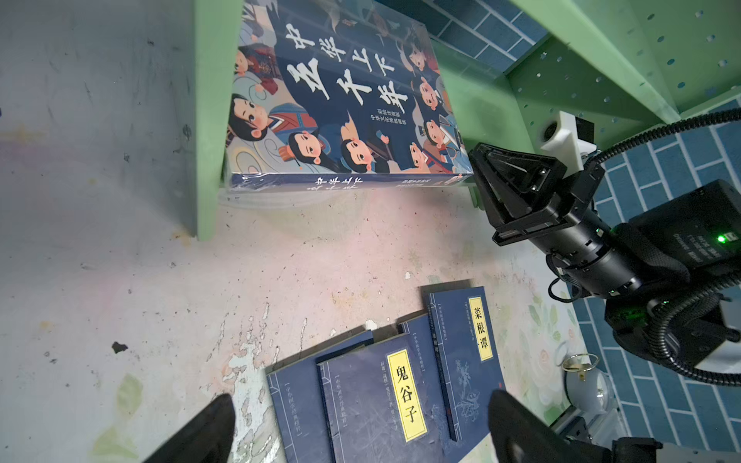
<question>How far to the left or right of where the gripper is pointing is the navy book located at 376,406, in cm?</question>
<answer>2.2 centimeters right</answer>
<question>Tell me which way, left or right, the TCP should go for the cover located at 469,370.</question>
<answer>right</answer>
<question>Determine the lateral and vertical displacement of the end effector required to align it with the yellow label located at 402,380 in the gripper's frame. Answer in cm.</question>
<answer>5.5 centimeters right, 18.7 centimeters down</answer>
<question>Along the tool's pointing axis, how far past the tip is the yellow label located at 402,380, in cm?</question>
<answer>roughly 15.9 centimeters</answer>
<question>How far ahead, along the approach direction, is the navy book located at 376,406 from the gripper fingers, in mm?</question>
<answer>roughly 131 millimeters</answer>
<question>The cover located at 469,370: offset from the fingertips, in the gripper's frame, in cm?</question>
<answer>16.8 centimeters right, 23.4 centimeters down, 21.1 centimeters forward</answer>
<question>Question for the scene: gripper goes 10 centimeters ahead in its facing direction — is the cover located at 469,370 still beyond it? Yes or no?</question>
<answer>yes</answer>
